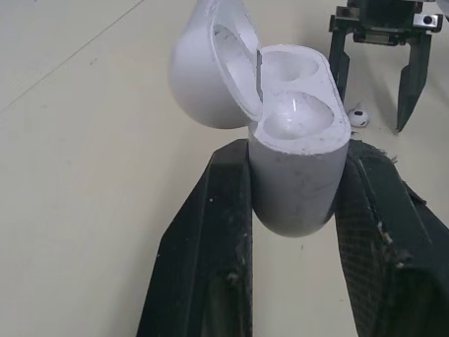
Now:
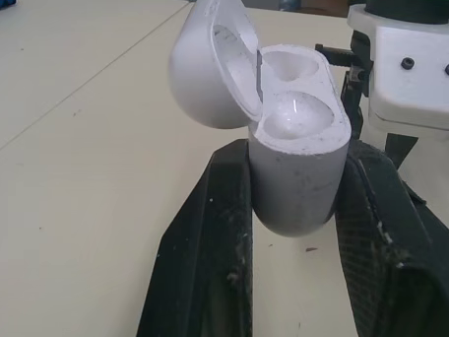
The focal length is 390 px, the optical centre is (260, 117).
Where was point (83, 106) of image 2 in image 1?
[97, 56]
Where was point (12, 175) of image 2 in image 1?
[35, 117]
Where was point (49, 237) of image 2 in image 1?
[74, 171]
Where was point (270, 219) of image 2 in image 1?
on the gripper
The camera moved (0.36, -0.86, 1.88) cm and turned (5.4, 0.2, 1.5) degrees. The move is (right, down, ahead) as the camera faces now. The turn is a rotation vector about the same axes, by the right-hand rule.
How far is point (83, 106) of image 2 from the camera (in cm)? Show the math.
In image 1: (97, 56)
Lens distortion: small
Corrected for the turn = (97, 56) rotated by (-5.4, -0.2, -1.5) degrees = (96, 97)
Parallax in x = 96 - 83 = 13 px
Pixels from centre = 96 - 260 = -164 px
Depth = (focal length * move right - pixels from centre * move ahead) / parallax = (390 * 0.36 - (-164) * 1.88) / 13 = (140.4 - (-308.32)) / 13 = 448.72 / 13 = 34.5 cm
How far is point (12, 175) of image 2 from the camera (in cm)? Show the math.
In image 1: (35, 117)
Lens distortion: small
Corrected for the turn = (35, 117) rotated by (-5.4, -0.2, -1.5) degrees = (33, 160)
Parallax in x = 33 - 12 = 21 px
Pixels from centre = 33 - 260 = -227 px
Depth = (focal length * move right - pixels from centre * move ahead) / parallax = (390 * 0.36 - (-227) * 1.88) / 21 = (140.4 - (-426.76)) / 21 = 567.16 / 21 = 27.0 cm
